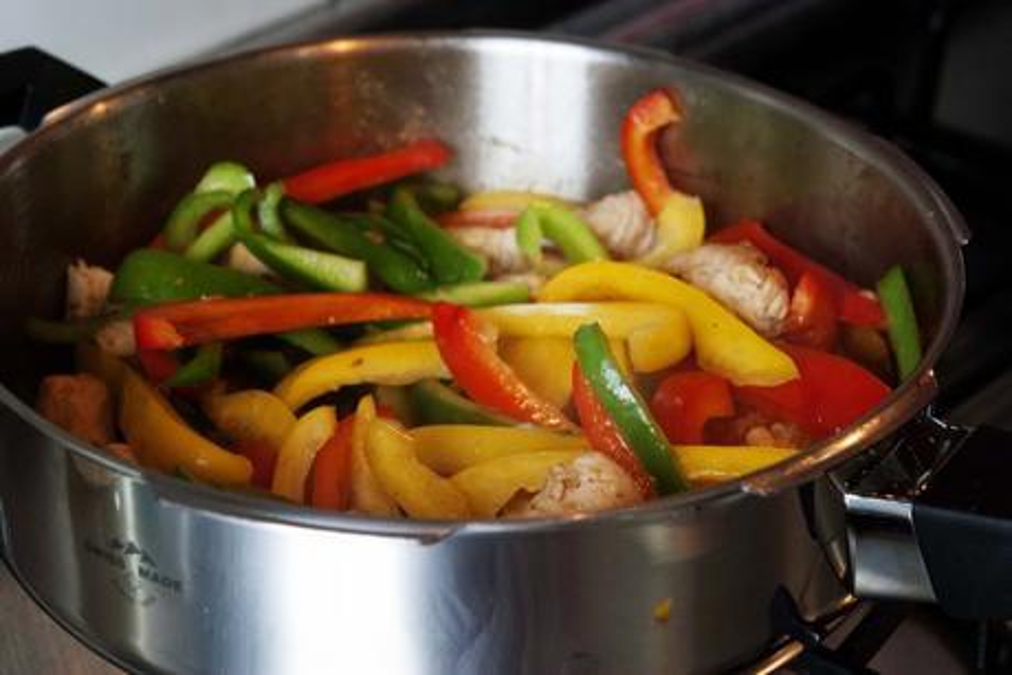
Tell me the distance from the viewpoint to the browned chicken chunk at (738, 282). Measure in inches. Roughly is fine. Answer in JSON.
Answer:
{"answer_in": 28}
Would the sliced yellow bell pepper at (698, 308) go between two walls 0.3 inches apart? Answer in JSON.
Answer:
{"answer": false}
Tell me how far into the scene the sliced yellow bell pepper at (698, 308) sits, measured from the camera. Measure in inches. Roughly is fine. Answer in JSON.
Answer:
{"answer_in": 28}
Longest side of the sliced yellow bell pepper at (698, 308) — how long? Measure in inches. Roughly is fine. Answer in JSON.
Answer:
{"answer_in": 3}
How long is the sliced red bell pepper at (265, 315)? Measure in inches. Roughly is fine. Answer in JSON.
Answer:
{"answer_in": 3}
